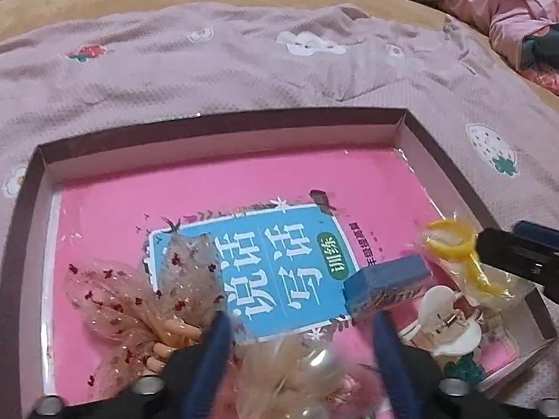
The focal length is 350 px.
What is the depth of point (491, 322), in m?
0.208
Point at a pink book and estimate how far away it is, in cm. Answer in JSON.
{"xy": [215, 193], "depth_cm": 23.2}
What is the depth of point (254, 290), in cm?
19.3
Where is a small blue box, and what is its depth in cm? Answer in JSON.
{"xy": [384, 284], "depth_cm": 17.6}
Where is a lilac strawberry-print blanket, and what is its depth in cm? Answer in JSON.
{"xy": [244, 49], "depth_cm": 35.4}
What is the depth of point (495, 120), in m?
0.359
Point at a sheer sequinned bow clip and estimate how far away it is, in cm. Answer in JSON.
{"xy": [126, 306], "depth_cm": 14.6}
